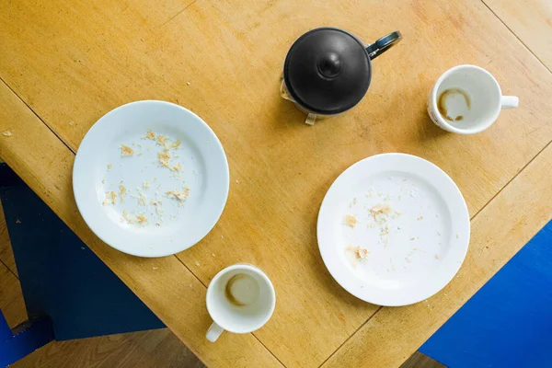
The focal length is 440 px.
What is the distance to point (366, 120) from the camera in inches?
32.2

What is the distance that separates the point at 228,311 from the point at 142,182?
0.28 meters

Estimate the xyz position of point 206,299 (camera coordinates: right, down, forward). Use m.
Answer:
(-0.12, 0.20, 0.75)

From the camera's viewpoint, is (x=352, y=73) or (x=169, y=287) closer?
(x=352, y=73)

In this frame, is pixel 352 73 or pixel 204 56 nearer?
pixel 352 73

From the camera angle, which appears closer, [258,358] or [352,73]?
[352,73]

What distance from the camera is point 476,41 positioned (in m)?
0.83

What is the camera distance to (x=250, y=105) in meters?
0.80

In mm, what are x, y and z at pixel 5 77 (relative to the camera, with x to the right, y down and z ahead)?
(-474, -186, 763)

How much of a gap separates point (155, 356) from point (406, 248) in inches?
38.9

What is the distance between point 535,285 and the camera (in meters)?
1.03

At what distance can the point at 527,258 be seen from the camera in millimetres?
1024

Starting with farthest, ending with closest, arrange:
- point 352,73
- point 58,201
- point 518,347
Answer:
point 518,347
point 58,201
point 352,73

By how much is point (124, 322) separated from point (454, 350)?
0.78 m

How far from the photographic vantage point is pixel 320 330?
829mm

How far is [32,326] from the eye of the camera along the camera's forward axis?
94cm

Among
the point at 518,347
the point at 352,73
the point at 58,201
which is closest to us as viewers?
the point at 352,73

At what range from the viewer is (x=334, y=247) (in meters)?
0.81

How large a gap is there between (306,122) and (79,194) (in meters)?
0.42

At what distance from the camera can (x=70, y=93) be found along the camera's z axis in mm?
774

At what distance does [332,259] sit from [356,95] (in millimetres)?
310

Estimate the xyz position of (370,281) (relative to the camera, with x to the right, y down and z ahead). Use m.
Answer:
(0.18, 0.18, 0.82)

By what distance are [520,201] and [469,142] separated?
151 mm
